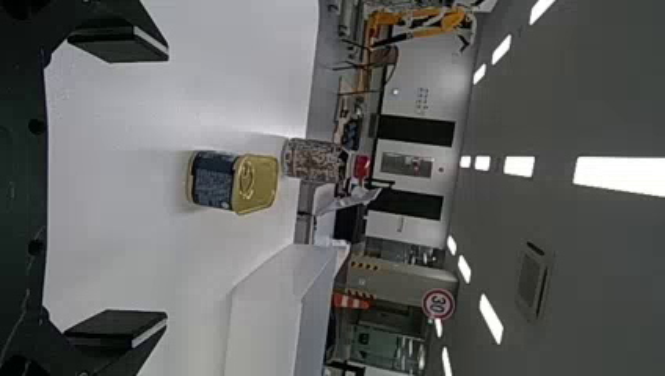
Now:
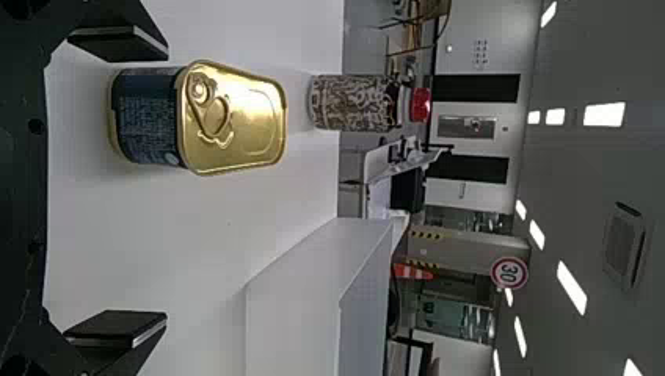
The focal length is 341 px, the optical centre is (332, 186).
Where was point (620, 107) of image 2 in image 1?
[531, 160]
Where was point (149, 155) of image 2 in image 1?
[210, 202]
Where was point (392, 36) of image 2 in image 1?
[345, 77]
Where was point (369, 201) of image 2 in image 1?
[315, 230]
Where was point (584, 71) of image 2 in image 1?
[505, 126]
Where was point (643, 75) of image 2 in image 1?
[547, 137]
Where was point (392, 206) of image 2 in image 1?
[335, 236]
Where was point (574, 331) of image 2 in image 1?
[493, 359]
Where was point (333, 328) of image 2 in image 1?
[295, 317]
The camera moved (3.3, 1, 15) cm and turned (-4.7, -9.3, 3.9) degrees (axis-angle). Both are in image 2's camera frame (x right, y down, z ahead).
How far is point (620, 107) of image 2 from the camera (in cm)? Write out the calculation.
Same point in image 1: (531, 160)
Lens distortion: small
With the camera's turn undone = (531, 160) rotated by (4.7, 9.3, -3.9) degrees = (613, 109)
Disparity in x = 613 − 620 = -7 px, too small to triangulate
Depth ≈ 378.1 cm
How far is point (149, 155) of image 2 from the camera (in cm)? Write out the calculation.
Same point in image 1: (210, 202)
Lens distortion: small
With the camera's turn undone = (210, 202) rotated by (4.7, 9.3, -3.9) degrees = (270, 180)
Disparity in x = 270 − 149 = 121 px
Pixels from centre = 270 − 332 = -62 px
Depth = (focal length × move right − pixels from centre × move ahead) ÷ disparity = (341 × 3.3 − (-62) × 15) ÷ 121 = (1125.3 − (-930)) ÷ 121 = 2055.3 ÷ 121 = 17.0 cm
